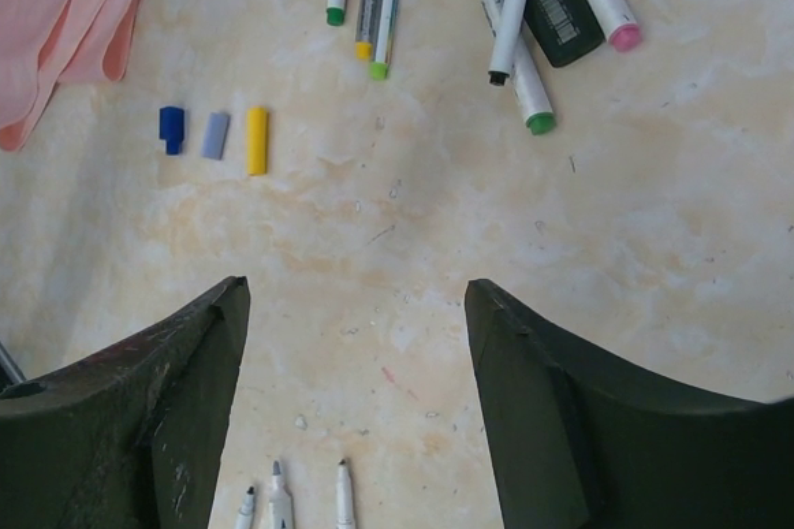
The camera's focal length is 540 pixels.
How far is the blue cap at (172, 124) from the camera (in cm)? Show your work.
Actual span ≈ 3.3 cm
Endpoints: (172, 107), (172, 155)
Span in the image = 155 − 107 = 48 px
Distance from the camera = focal length × actual span / span in the image = 540 × 3.3 / 48 = 37.1 cm
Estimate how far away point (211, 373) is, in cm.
11.3
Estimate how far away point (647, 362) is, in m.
0.22
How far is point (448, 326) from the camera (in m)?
0.27
